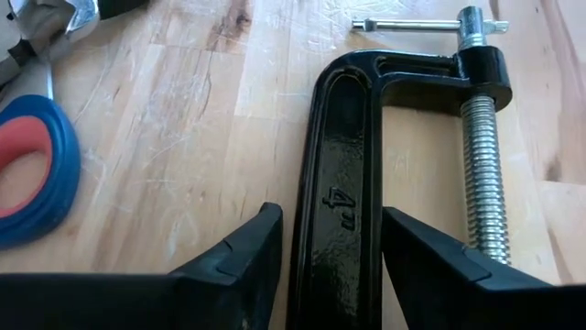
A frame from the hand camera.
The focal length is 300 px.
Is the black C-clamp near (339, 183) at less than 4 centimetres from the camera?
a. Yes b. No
b
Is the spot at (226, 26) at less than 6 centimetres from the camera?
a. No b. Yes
a
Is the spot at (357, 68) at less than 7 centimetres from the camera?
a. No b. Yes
a
